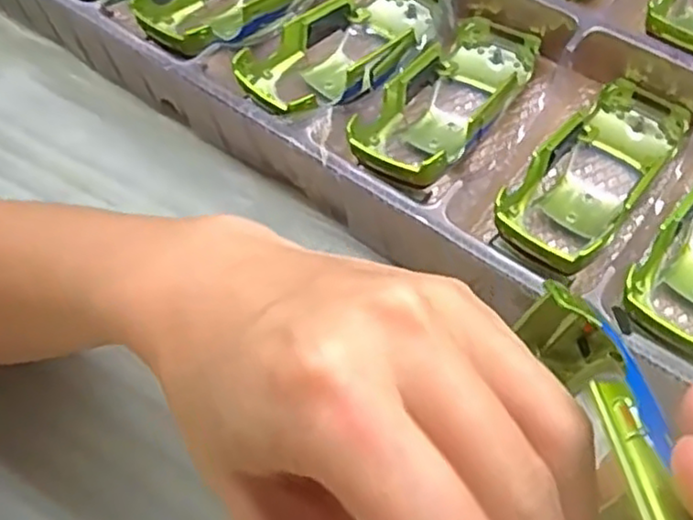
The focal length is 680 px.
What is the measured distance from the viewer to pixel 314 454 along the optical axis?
13.4 cm

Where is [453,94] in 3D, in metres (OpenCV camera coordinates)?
(0.064, -0.098, 0.395)

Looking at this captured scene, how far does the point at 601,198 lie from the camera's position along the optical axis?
1.111ft

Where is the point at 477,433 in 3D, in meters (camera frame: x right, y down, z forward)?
(0.026, 0.033, 0.136)

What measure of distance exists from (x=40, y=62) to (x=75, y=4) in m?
0.066

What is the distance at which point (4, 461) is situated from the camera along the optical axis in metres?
0.363

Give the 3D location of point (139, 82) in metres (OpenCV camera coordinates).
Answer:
(-0.117, -0.107, 0.431)

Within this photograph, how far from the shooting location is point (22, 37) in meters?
0.482

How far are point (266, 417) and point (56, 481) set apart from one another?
0.247 m

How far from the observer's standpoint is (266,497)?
15.6cm

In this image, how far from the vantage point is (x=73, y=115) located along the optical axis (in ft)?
1.450

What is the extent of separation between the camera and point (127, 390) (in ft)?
1.173

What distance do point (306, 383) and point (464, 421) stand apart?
0.102 feet

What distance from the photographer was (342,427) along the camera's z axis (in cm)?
13.0

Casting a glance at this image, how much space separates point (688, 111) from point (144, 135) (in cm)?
30.8

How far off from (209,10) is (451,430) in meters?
0.377

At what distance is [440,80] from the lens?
15.24 inches
